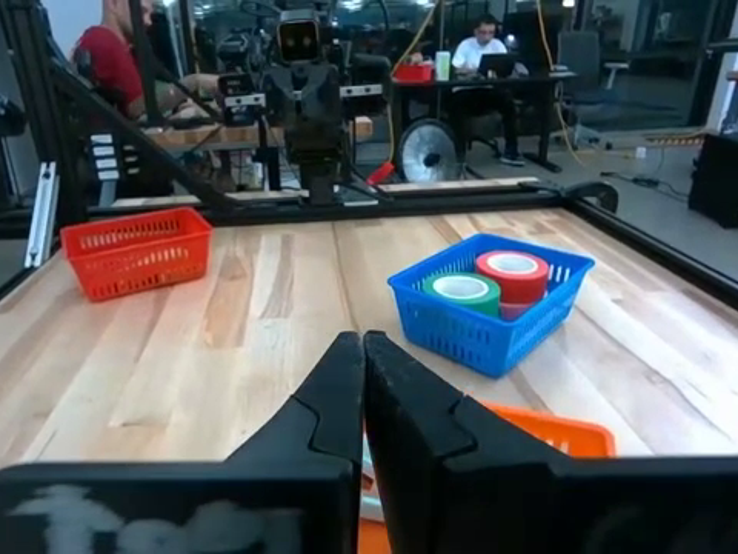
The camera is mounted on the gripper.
pixel column 282, row 254 distance from viewpoint = 25 inches
pixel column 6, row 411 camera range = 14 inches
sensor-to-pixel column 561, row 174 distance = 171 inches
